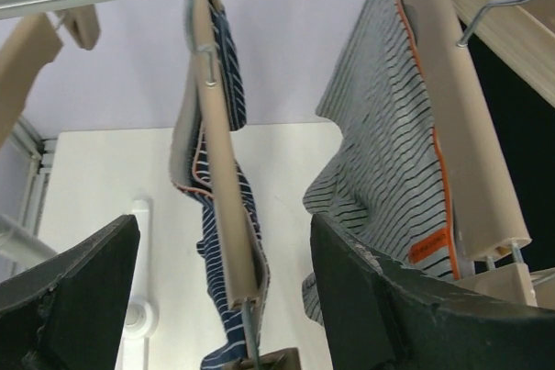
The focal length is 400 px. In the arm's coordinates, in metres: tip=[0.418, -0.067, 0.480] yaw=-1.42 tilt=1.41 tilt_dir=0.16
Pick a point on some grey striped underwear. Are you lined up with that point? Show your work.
Grey striped underwear: pixel (380, 192)
Where the gripper would land if lowered straight down: (223, 227)
Offset right in the picture: about 0.099 m
Offset up in the picture: about 0.059 m
Picture right, in the arm's axes = (cos(yaw), sin(yaw)) = (cos(-1.42), sin(-1.42)) = (0.150, -0.989)
Picture up, in the arm's axes = (-sin(yaw), cos(yaw)) = (0.989, 0.150)
Move = offset right * picture right + offset up * picture up = 0.099 * (0.150, -0.989) + 0.059 * (0.989, 0.150) = (0.073, -0.089) m
New position = tip + move = (0.418, -0.067) + (0.073, -0.089) = (0.491, -0.156) m
Distance to move = sqrt(0.073^2 + (-0.089)^2) = 0.115 m
Lined up (within 0.02 m)? 0.115 >= 0.02, so no
